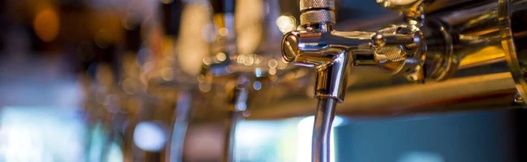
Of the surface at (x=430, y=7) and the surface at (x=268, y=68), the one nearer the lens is the surface at (x=430, y=7).
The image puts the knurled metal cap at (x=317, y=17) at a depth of 63.8 cm.
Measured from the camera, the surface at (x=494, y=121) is 94.8 cm away.
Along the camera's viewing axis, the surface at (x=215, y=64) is 81.2 cm out.
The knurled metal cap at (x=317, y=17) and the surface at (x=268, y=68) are 18.7 cm apart.
